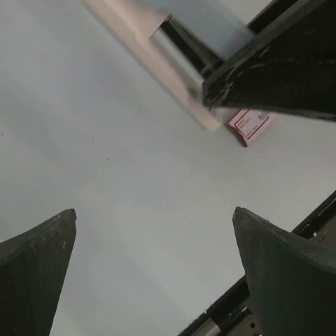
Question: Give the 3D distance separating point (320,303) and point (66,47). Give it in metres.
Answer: 0.322

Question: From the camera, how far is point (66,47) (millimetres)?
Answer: 302

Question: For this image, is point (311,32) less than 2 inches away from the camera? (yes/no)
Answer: No

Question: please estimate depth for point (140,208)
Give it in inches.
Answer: 12.3

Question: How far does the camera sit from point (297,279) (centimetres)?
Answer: 8.8

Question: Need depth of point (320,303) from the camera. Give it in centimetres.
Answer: 7.7

